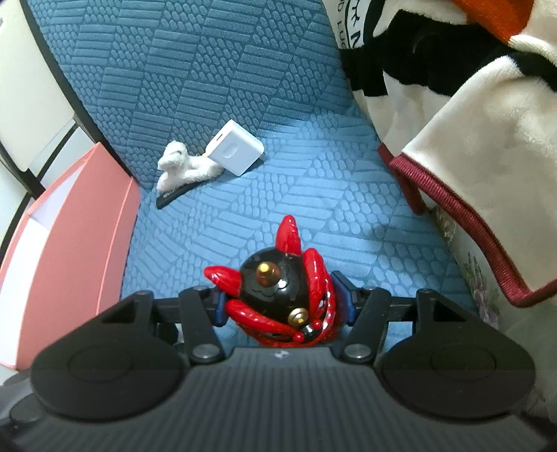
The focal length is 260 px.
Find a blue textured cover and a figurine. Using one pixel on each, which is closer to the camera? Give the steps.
Blue textured cover: pixel (159, 72), depth ≈ 27.3 cm
Figurine: pixel (281, 292), depth ≈ 10.3 cm
Comparison: 10.3 < 27.3
Answer: figurine
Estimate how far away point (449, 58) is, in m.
0.11
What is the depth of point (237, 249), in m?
0.25
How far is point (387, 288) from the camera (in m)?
0.18
